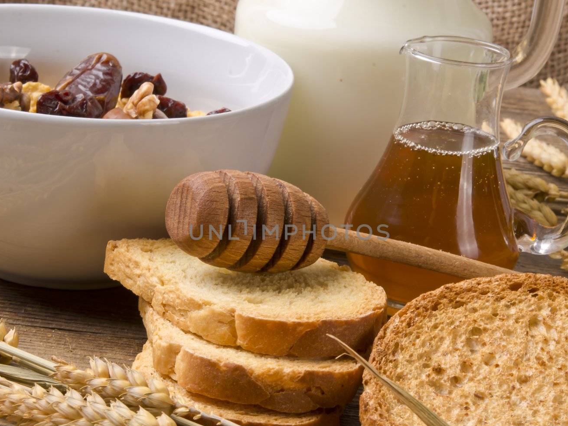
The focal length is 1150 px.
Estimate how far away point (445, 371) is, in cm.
38.3
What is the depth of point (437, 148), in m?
0.441
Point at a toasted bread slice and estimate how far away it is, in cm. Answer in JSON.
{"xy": [252, 300], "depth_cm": 40.6}
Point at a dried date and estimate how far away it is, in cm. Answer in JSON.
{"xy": [95, 80], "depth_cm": 45.5}
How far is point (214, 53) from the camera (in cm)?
50.7
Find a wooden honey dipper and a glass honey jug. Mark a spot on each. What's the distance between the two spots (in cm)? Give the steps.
Wooden honey dipper: pixel (287, 208), depth ≈ 41.0 cm
Glass honey jug: pixel (458, 169), depth ≈ 43.9 cm
Difference in the image plane ≈ 6.7 cm
Depth difference = 43.9 - 41.0 = 2.9 cm
Straight-line distance = sqrt(difference in the image plane^2 + depth difference^2) = sqrt(6.7^2 + 2.9^2) = 7.3 cm
